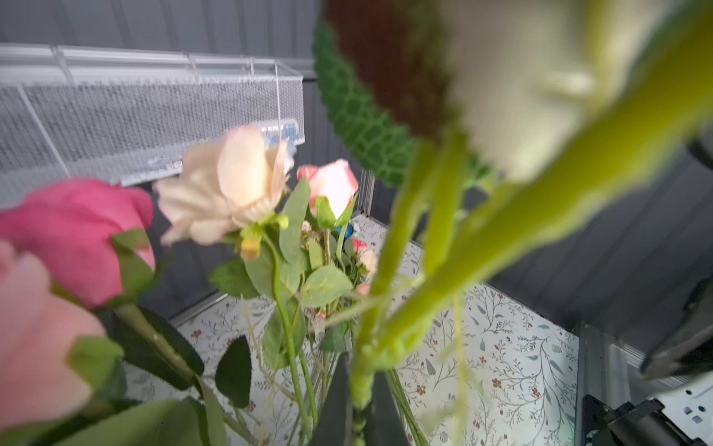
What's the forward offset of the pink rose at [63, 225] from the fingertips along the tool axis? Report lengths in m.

0.032 m from the fingertips.

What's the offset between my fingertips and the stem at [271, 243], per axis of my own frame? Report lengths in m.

The stem at [271, 243] is 0.056 m to the left, 0.000 m up and 0.085 m forward.

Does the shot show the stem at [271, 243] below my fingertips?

No.

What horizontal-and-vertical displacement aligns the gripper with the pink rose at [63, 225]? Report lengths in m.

About 0.120 m to the left and 0.041 m up.

